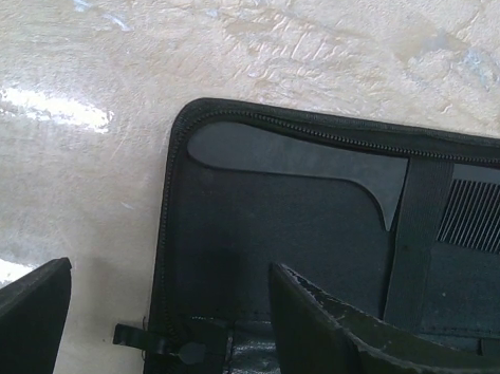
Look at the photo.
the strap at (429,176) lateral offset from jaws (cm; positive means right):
10.9
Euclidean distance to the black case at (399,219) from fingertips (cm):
10.2
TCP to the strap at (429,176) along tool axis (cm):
4.3
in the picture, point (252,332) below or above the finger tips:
below
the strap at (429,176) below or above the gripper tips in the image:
above
